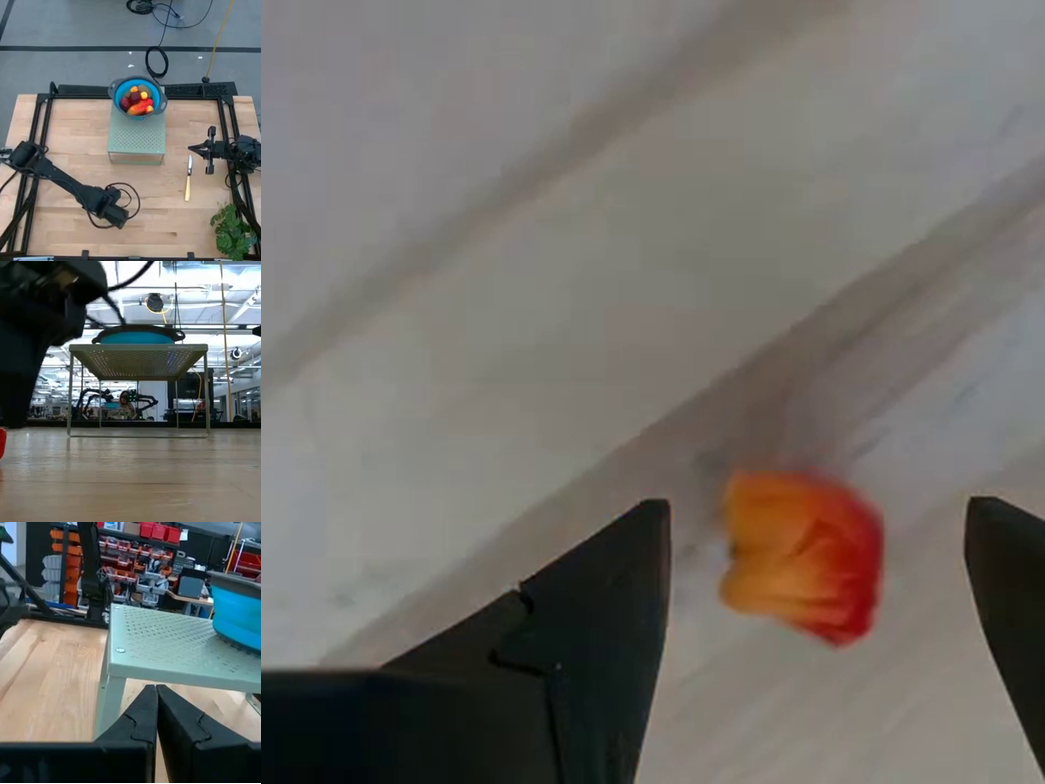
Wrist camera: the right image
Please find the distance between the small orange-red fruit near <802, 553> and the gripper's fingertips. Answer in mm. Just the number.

8

